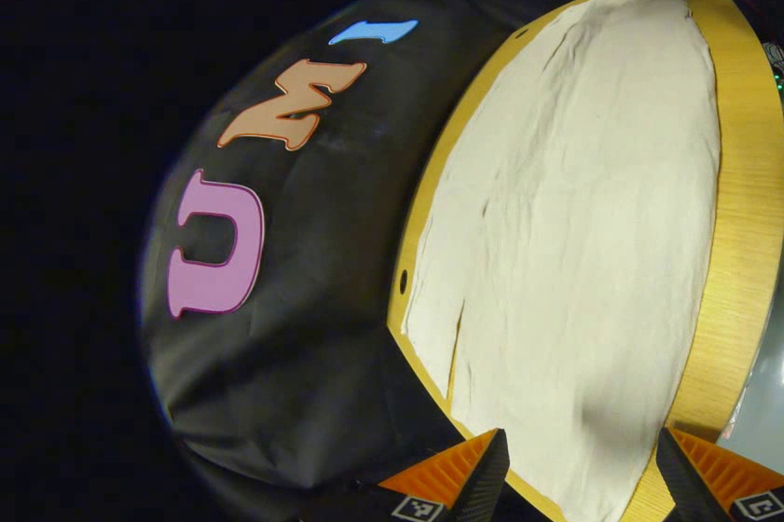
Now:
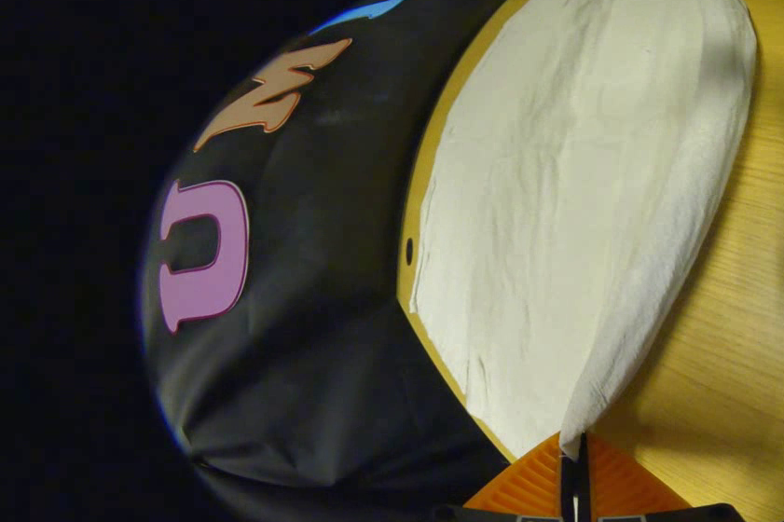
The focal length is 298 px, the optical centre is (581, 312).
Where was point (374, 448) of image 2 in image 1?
[354, 461]
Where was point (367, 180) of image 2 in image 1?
[372, 209]
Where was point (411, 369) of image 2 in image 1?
[396, 390]
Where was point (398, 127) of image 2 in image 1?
[404, 163]
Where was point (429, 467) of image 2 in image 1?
hidden
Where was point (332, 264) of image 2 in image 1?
[333, 282]
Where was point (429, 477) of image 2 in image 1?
hidden
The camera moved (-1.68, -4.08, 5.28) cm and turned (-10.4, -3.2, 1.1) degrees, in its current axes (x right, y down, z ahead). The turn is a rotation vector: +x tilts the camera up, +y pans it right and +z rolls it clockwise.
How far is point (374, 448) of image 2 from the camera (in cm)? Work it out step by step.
In image 1: (354, 461)
Lens distortion: too large to triangulate
Estimated depth ≈ 46.9 cm
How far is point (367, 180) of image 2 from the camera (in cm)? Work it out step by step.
In image 1: (372, 209)
Lens distortion: too large to triangulate
Estimated depth ≈ 42.0 cm
